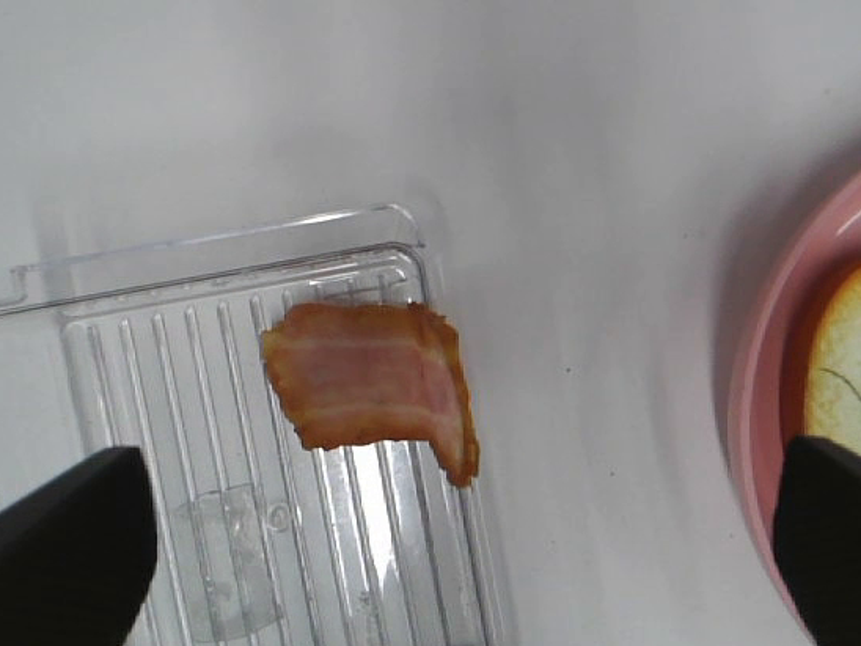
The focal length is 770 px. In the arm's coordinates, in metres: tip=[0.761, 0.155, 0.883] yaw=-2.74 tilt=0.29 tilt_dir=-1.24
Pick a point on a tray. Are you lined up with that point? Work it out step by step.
Tray: at (322, 574)
Spot straight below the gripper: (454, 416)
Gap right in the image ≈ -0.040 m
Gap up in the image ≈ -0.077 m
Image right, in the arm's axes = (cos(yaw), sin(yaw)) = (cos(-2.74), sin(-2.74)) = (-0.920, -0.391)
Image up, in the arm's axes = (-sin(yaw), cos(yaw)) = (0.391, -0.920)
Move = gap right × image right + gap up × image up = -0.040 × (-0.920, -0.391) + (-0.077) × (0.391, -0.920) = (0.007, 0.086) m
New position = tip + move = (0.761, 0.155) + (0.007, 0.086) = (0.768, 0.241) m
Distance to move = √(0.007² + 0.086²) = 0.086 m
Lined up (within 0.02 m)? 0.086 ≥ 0.02, so no
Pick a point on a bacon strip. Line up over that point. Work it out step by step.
Bacon strip: at (362, 374)
Spot straight below the gripper: (454, 416)
Gap right in the image ≈ -0.028 m
Gap up in the image ≈ -0.007 m, after correcting for the viewing angle (in raw pixels, the point is above the landing spot)
Image right, in the arm's axes = (cos(yaw), sin(yaw)) = (cos(-2.74), sin(-2.74)) = (-0.920, -0.391)
Image up, in the arm's axes = (-sin(yaw), cos(yaw)) = (0.391, -0.920)
Move = gap right × image right + gap up × image up = -0.028 × (-0.920, -0.391) + (-0.007) × (0.391, -0.920) = (0.023, 0.017) m
New position = tip + move = (0.761, 0.155) + (0.023, 0.017) = (0.784, 0.172) m
Distance to move = √(0.023² + 0.017²) = 0.029 m
Already lined up (within 0.02 m)? 0.029 ≥ 0.02, so no
